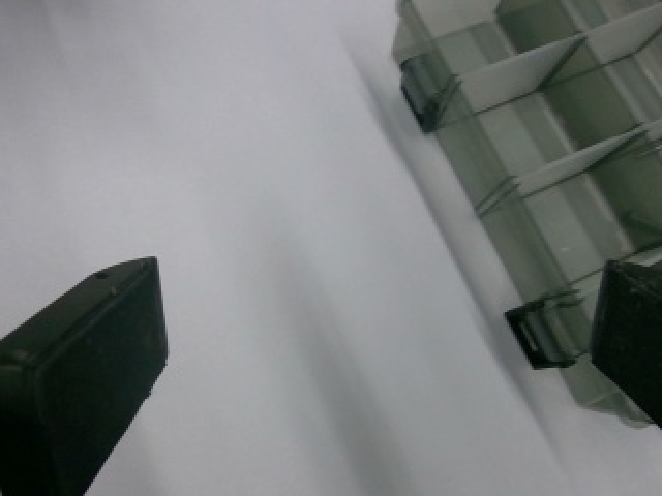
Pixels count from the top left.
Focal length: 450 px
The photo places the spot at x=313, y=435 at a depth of 7 in.
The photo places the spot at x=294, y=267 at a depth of 8 in.
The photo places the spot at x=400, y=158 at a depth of 9 in.
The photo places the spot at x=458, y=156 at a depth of 8 in.
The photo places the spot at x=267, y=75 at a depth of 9 in.
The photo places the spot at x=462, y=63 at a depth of 9 in.
